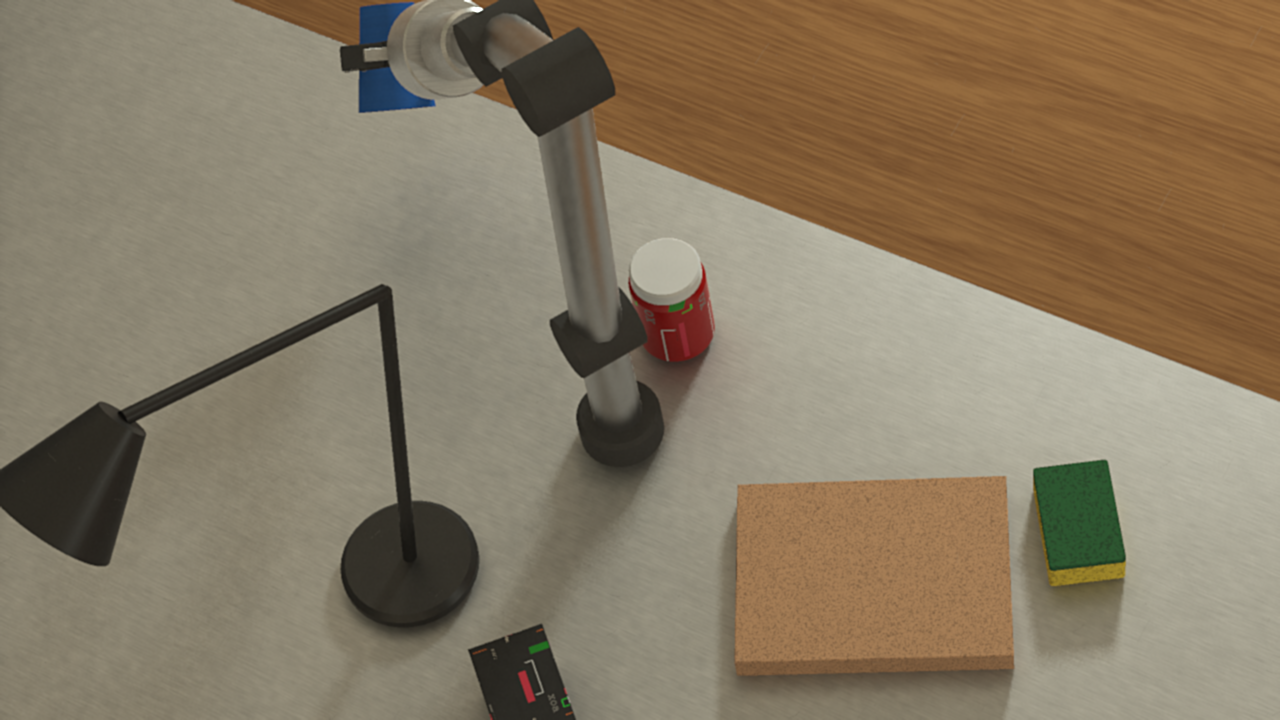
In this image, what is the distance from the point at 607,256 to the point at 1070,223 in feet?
4.164

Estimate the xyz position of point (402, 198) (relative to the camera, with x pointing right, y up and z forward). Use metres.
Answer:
(-0.218, 0.148, 2.607)

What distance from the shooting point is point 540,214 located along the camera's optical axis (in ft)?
8.458

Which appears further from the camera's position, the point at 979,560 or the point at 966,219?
the point at 966,219

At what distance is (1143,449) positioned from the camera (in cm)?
237.0

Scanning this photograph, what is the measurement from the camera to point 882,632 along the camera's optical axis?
228.0cm

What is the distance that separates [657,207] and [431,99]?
0.230 m

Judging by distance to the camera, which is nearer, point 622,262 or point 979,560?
point 979,560

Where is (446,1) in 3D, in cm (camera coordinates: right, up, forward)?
(-15.9, 29.5, 233.9)

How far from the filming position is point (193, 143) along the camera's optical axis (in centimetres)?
267.2

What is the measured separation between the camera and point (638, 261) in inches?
94.90

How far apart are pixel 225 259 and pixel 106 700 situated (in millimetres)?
446

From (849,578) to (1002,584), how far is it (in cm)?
12.3

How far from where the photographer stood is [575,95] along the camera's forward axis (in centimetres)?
196.2

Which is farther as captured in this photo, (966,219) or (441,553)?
(966,219)

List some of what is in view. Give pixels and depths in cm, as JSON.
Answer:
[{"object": "box", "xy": [873, 576], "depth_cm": 230.8}, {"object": "jar", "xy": [671, 299], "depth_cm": 239.2}]

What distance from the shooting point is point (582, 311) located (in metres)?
2.237

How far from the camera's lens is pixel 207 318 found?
2560 millimetres
